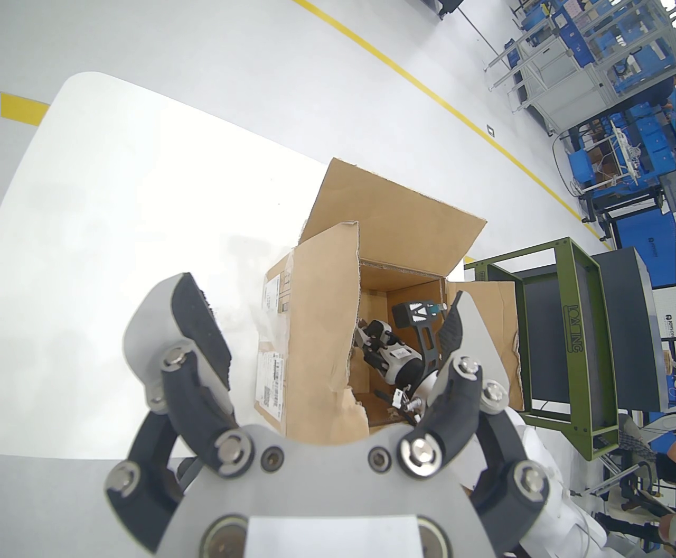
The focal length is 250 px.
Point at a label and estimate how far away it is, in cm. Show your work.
Pixel: (271, 363)
Edge pixels: (268, 413), (270, 351)
Size in pixels = √((270 − 268)² + (413 − 351)²) = 62 px
Physical size ≈ 8.4 cm
Depth = focal length × physical size / size in pixels = 250 × 8.4 / 62 = 33.9 cm
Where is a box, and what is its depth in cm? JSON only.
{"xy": [376, 244], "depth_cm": 37.5}
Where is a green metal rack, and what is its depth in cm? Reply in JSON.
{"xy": [590, 427], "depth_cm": 67.1}
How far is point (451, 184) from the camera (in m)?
1.939
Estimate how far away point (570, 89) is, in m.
2.816
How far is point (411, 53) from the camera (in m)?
2.060
